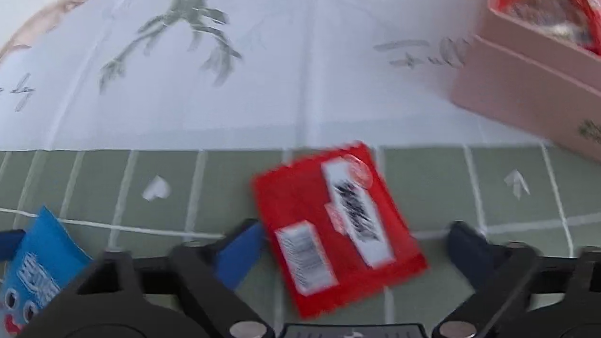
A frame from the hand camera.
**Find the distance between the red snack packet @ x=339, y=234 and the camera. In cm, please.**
15

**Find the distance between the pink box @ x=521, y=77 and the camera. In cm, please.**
17

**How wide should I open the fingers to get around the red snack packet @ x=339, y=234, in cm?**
6

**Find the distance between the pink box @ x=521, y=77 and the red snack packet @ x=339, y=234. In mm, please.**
119

